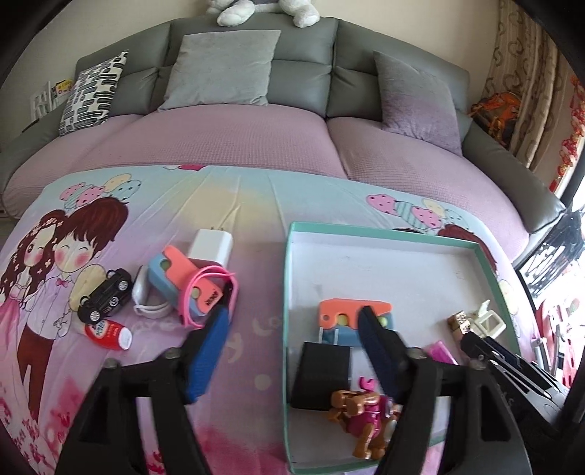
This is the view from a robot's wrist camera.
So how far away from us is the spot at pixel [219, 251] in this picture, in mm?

213 mm

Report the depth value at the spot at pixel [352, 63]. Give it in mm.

688 mm

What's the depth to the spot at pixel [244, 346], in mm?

180 mm

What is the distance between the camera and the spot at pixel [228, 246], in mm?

227 mm

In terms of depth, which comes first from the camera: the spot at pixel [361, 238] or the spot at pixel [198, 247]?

The spot at pixel [198, 247]

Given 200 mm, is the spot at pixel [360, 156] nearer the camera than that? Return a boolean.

False

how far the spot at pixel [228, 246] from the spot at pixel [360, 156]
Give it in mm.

426 mm

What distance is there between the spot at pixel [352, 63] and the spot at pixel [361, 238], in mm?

924 mm

